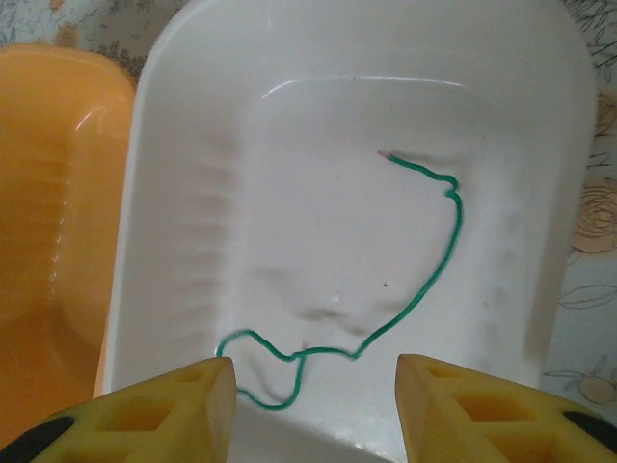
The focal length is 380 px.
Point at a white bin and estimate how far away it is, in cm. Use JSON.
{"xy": [184, 146], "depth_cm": 17.7}
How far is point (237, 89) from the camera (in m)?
0.177
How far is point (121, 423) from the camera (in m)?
0.068
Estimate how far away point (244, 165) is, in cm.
20.4
